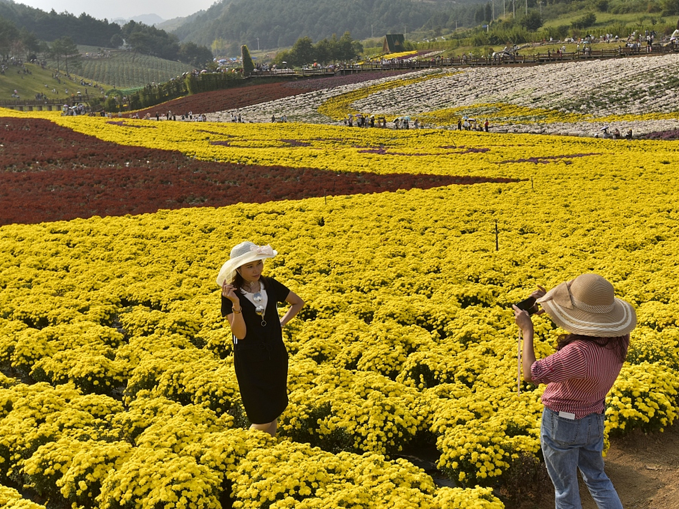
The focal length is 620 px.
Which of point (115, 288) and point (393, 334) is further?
point (115, 288)

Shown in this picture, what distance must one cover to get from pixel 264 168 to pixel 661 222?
17.8 m

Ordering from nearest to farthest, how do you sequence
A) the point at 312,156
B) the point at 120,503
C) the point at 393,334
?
1. the point at 120,503
2. the point at 393,334
3. the point at 312,156

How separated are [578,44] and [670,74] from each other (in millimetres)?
27583

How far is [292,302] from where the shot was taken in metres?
6.60

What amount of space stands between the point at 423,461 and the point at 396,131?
3858 centimetres

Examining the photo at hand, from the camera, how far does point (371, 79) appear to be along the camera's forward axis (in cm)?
7474

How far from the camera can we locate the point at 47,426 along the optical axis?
735 centimetres

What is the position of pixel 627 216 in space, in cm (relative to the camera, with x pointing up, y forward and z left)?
(105, 1702, -801)

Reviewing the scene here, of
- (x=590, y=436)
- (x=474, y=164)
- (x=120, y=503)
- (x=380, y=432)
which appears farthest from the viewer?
(x=474, y=164)

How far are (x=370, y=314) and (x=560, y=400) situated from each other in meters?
6.91

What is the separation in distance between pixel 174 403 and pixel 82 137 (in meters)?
36.6

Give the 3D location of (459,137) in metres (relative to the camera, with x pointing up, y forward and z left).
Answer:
(7.44, 39.23, -7.66)

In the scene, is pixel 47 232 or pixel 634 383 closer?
pixel 634 383

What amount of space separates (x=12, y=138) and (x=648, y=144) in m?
37.2

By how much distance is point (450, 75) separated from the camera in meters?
71.3

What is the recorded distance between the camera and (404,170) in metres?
27.5

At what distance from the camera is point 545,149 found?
103ft

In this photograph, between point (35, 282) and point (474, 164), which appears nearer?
point (35, 282)

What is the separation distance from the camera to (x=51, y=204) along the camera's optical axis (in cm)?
2225

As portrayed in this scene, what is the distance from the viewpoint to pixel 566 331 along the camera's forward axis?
4.65 meters

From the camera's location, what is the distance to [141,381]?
8.93 m

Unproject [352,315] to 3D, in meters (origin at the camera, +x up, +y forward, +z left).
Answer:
(-1.10, 11.23, -0.23)
